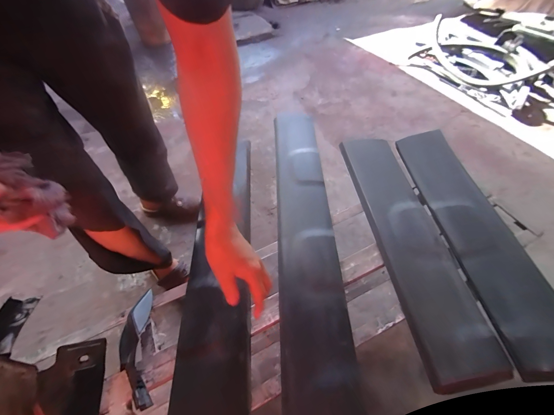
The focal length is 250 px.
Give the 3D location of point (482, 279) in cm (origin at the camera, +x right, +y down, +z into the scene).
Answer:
(42.3, 14.9, 50.6)

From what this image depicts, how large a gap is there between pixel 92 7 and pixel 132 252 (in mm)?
533

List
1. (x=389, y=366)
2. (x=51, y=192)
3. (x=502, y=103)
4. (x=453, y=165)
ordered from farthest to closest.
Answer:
(x=502, y=103), (x=389, y=366), (x=453, y=165), (x=51, y=192)

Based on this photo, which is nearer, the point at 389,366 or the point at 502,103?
the point at 389,366

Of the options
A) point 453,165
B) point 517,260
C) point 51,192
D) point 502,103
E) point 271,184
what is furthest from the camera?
point 502,103

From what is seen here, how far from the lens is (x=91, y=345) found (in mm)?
433

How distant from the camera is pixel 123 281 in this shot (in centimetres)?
88.7

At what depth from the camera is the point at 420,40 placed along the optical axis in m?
1.801

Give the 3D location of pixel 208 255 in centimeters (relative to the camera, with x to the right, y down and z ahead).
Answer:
(-10.3, 7.2, 36.8)

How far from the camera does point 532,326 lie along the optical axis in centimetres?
44.2

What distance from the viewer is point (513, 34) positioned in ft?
4.749

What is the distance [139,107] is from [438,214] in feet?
2.529

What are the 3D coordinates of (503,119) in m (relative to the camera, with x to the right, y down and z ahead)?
(1.319, -0.510, 1.428)

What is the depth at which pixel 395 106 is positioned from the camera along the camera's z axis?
1.504 m

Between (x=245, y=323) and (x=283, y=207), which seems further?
(x=283, y=207)

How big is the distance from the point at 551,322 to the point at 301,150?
25.00 inches

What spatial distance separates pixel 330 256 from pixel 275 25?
2556 mm

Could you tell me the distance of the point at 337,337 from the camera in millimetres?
449

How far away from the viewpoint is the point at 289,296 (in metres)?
0.486

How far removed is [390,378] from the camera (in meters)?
0.713

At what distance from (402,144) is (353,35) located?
6.616 feet

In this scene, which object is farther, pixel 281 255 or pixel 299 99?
pixel 299 99

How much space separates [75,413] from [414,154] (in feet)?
2.990
